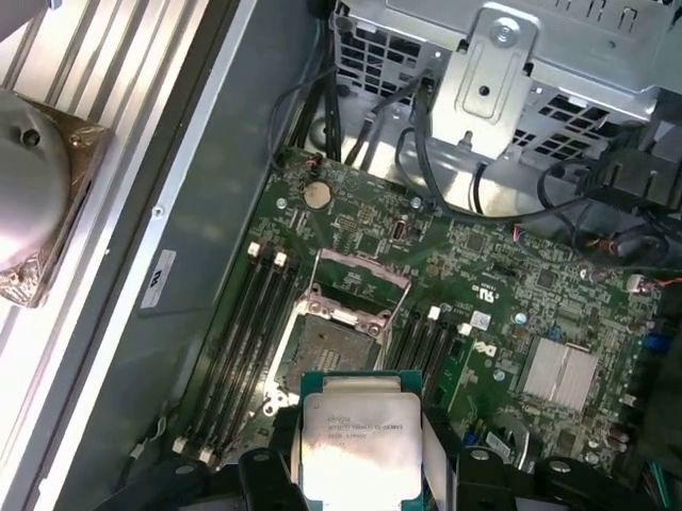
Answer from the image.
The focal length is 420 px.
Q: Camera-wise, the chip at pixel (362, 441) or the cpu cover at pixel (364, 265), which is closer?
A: The chip.
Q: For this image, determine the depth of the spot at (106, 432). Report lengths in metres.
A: About 0.218 metres.
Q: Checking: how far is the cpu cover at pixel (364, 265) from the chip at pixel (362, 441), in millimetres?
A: About 168 millimetres.
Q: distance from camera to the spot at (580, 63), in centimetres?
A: About 24.0 centimetres.
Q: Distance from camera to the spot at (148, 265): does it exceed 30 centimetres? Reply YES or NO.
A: NO.
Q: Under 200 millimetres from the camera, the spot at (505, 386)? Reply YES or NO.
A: NO.
